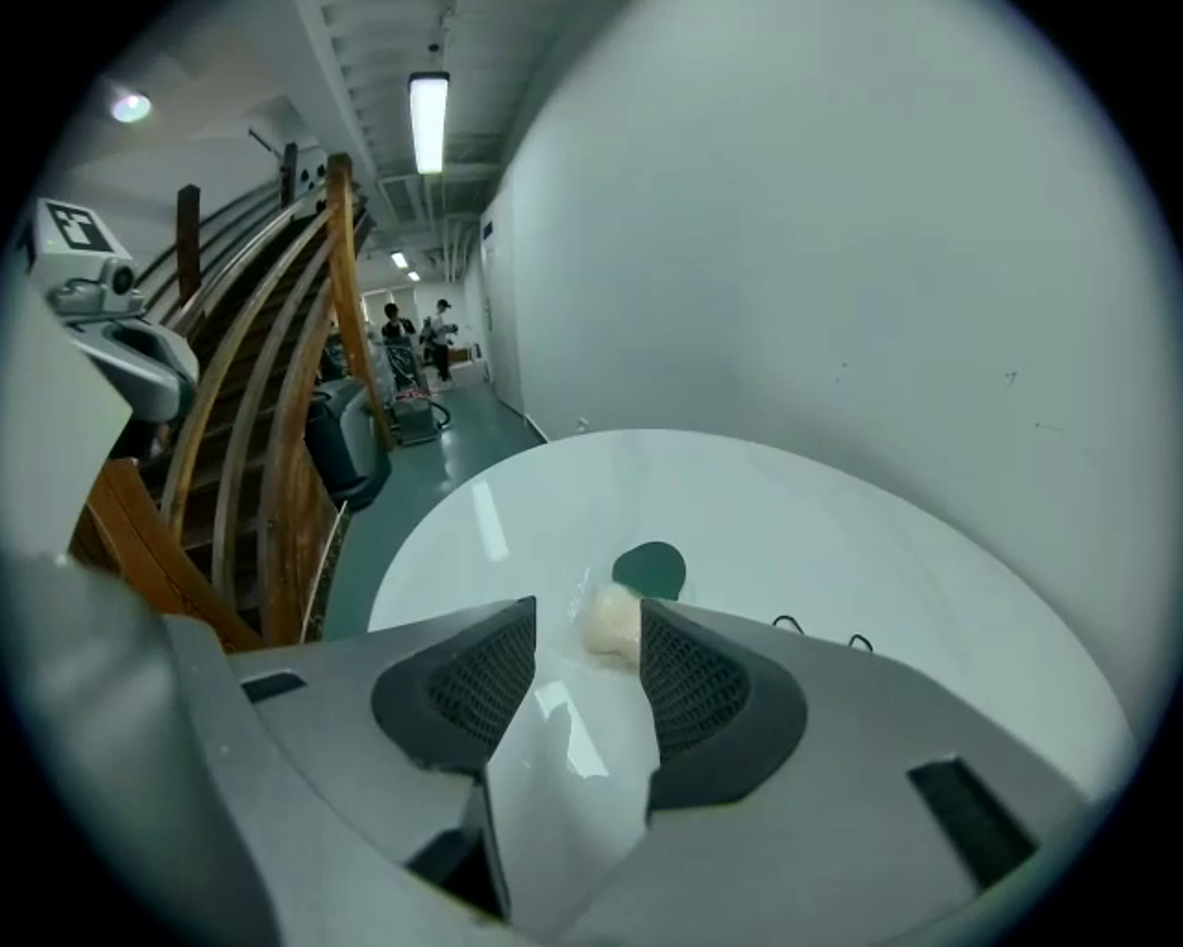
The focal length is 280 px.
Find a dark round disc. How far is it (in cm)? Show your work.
Location: (647, 570)
Edge pixels: (615, 561), (684, 575)
Apparent span = sqrt((684 - 615)^2 + (575 - 561)^2) = 70 px
Real span: about 5.8 cm
Depth = focal length * real span / apparent span = 280 * 5.8 / 70 = 23.2 cm
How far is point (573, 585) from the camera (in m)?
0.218
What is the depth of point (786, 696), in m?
0.046
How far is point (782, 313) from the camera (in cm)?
41.6
